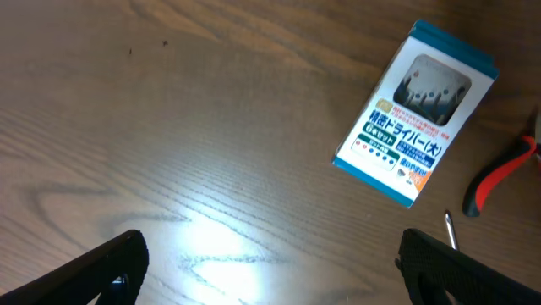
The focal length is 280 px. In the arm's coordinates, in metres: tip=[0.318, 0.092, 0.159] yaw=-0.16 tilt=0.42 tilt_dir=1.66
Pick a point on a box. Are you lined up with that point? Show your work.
Box: pixel (438, 77)
Where the gripper would land: (288, 184)
Offset right in the image ≈ 0.124 m
Offset up in the image ≈ 0.094 m
Image right, in the arm's axes = (cos(yaw), sin(yaw)) = (cos(-0.16), sin(-0.16)) = (0.987, -0.159)
Image up, in the arm's axes = (-sin(yaw), cos(yaw)) = (0.159, 0.987)
Move = offset right * image right + offset up * image up = 0.124 * (0.987, -0.159) + 0.094 * (0.159, 0.987) = (0.137, 0.073) m
New position = tip + move = (0.318, 0.092) + (0.137, 0.073) = (0.455, 0.165) m
Distance to move = sqrt(0.137^2 + 0.073^2) = 0.155 m
Lined up (within 0.02 m)? 0.155 >= 0.02, so no
